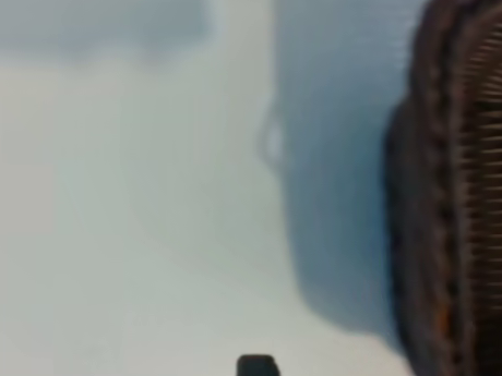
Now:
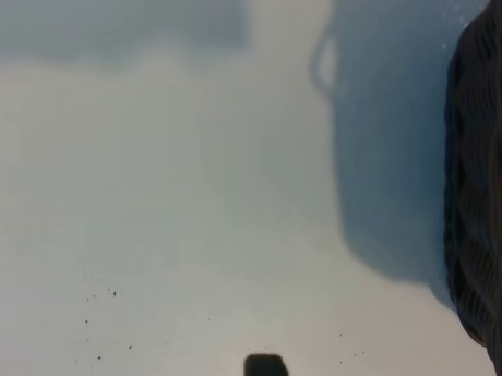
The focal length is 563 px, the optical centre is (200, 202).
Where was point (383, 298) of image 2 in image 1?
[337, 349]
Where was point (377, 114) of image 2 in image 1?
[321, 182]
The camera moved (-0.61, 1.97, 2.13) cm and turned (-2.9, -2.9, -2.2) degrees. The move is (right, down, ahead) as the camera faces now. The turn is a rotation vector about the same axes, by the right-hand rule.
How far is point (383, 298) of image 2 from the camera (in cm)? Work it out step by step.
In image 1: (337, 349)
Lens distortion: small
Without the rotation = (337, 349) rotated by (2.9, 2.9, 2.2) degrees = (360, 326)
Parallax in y = 326 - 298 = 28 px
Pixels from centre = 326 - 202 = 124 px
Depth = (focal length * move down - pixels from centre * move ahead) / parallax = (563 * 1.97 - 124 * 2.13) / 28 = (1109.11 - 264.12) / 28 = 844.99 / 28 = 30.2 cm
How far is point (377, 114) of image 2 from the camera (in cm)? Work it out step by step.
In image 1: (321, 182)
Lens distortion: small
Without the rotation = (321, 182) rotated by (2.9, 2.9, 2.2) degrees = (353, 158)
Parallax in y = 158 - 114 = 44 px
Pixels from centre = 158 - 202 = -44 px
Depth = (focal length * move down - pixels from centre * move ahead) / parallax = (563 * 1.97 - (-44) * 2.13) / 44 = (1109.11 - (-93.72)) / 44 = 1202.83 / 44 = 27.3 cm
